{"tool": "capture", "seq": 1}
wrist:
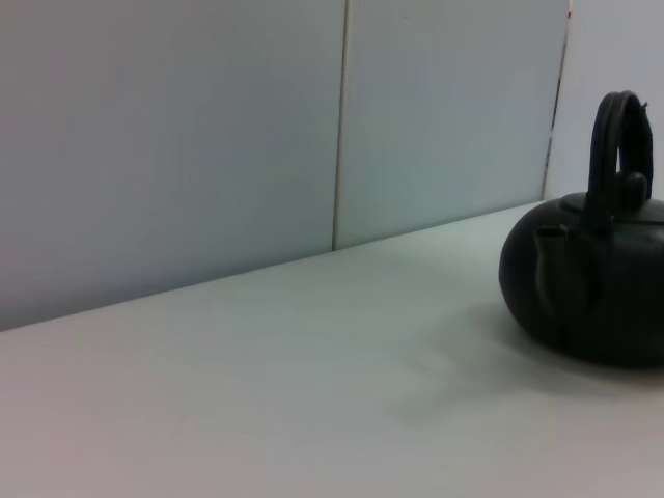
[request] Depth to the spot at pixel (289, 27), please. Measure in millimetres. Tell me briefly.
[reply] Maybe 483 mm.
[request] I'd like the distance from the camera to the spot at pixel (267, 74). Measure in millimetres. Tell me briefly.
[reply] Estimated at 479 mm.
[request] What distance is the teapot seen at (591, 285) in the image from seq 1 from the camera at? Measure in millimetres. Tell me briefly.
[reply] The camera is 337 mm from the teapot seen at (591, 285) in the image from seq 1.
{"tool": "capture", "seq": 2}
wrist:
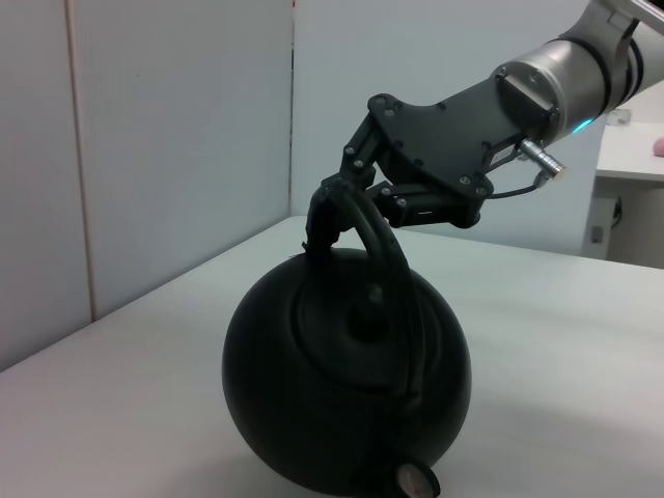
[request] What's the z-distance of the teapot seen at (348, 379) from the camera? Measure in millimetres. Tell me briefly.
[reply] 282 mm, roughly.
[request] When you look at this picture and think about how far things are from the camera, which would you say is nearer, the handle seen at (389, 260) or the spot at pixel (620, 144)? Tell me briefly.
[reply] The handle seen at (389, 260) is closer to the camera.
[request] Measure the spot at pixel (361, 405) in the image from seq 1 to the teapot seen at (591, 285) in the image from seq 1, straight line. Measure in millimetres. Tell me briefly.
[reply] roughly 138 mm
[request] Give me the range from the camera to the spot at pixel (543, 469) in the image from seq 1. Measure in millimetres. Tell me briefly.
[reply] 272 mm, roughly.
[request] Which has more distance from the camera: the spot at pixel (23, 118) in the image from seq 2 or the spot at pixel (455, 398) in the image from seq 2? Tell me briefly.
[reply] The spot at pixel (23, 118) in the image from seq 2 is more distant.
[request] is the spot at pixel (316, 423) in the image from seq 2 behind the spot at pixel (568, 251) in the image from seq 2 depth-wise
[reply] Nope
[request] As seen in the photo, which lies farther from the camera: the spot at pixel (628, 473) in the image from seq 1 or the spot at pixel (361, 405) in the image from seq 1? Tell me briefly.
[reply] That's the spot at pixel (361, 405) in the image from seq 1.
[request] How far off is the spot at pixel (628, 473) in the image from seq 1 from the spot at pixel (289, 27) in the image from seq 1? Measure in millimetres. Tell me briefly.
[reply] It comes to 374 mm.
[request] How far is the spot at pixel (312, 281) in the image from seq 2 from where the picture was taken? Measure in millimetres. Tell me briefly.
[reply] Somewhere near 312 mm.
